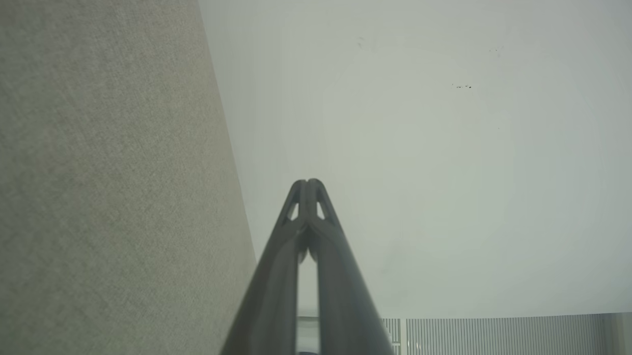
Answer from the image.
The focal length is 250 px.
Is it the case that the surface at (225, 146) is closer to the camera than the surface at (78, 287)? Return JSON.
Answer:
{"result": false}
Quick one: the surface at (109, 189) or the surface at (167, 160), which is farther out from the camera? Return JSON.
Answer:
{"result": "surface at (167, 160)"}
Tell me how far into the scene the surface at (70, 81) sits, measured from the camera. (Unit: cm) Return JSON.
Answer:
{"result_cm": 12.8}
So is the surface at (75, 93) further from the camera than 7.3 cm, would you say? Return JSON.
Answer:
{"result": true}
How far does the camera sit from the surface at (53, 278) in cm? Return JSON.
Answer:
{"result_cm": 12.6}
